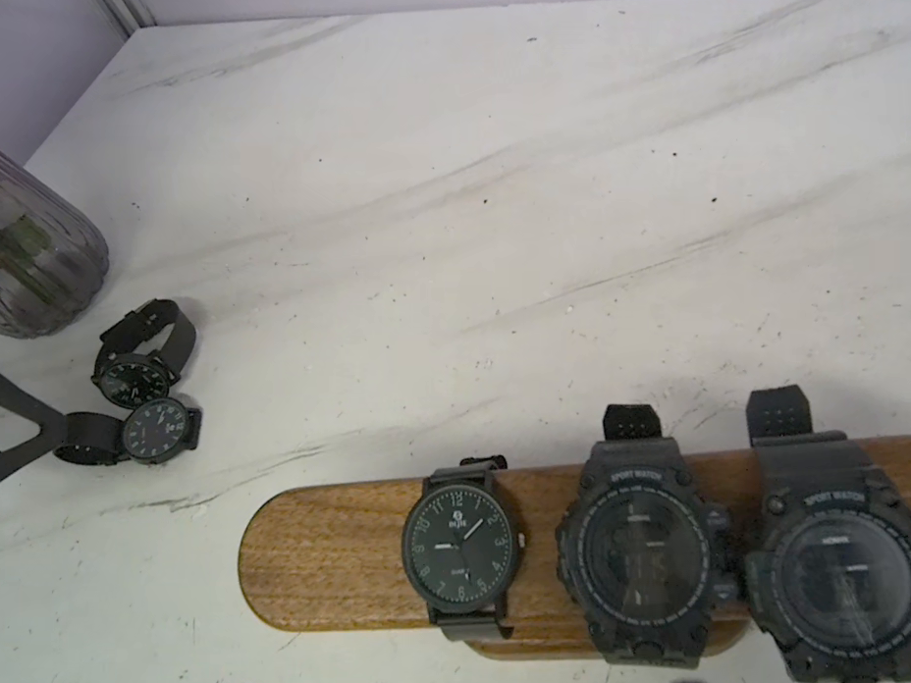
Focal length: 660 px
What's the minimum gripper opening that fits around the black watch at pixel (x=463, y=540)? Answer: 0.042 meters
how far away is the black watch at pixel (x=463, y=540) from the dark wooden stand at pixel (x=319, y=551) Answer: 0.057 meters
